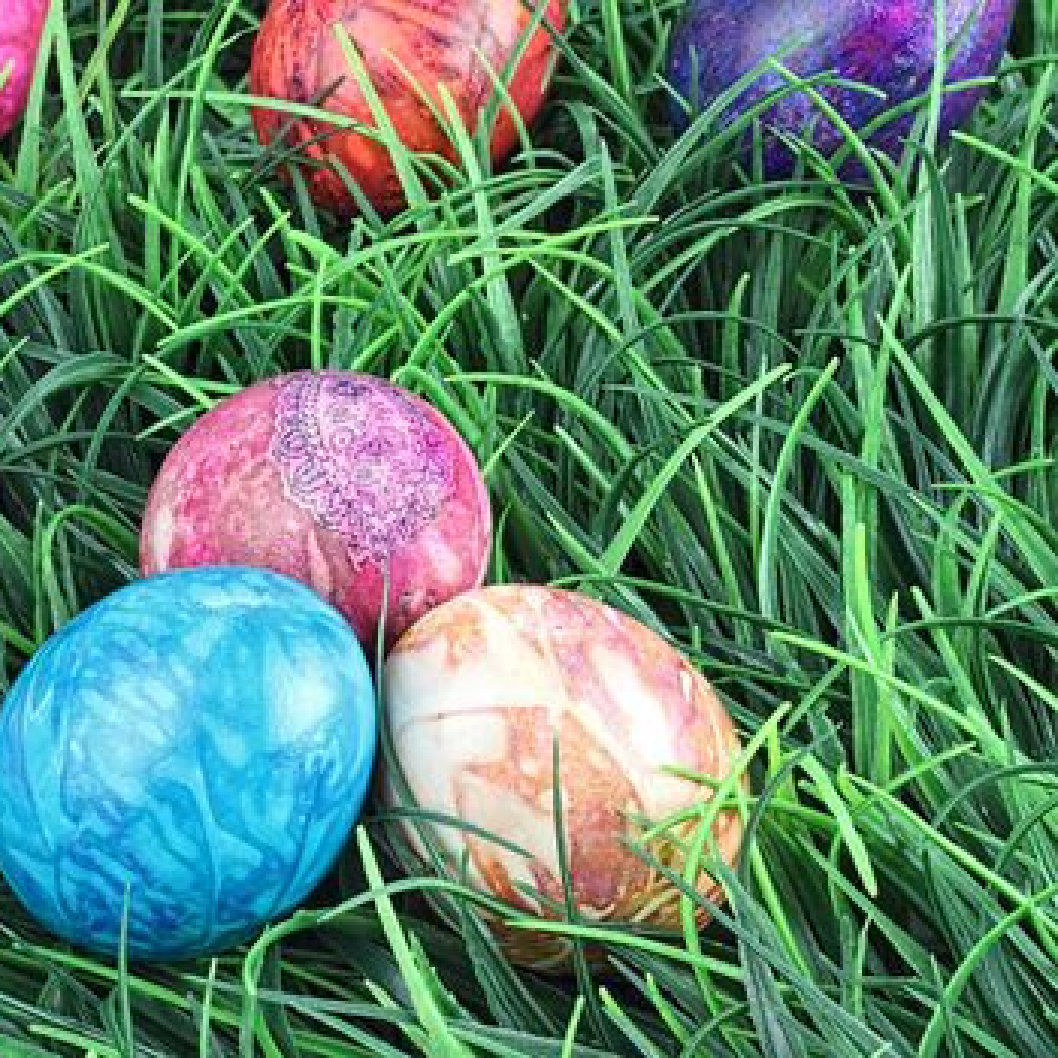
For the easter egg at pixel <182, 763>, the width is 0.044 metres.
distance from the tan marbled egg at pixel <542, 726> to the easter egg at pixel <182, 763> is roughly 0.045 metres
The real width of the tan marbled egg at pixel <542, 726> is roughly 0.049 metres.
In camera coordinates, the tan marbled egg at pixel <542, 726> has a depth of 0.378 metres.
